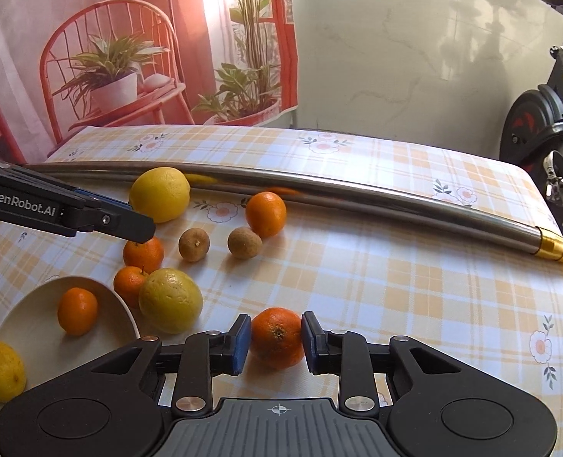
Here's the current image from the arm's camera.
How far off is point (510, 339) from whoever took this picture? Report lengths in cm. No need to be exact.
16 centimeters
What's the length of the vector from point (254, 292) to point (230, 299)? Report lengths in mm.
20 millimeters
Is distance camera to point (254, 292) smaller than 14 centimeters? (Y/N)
N
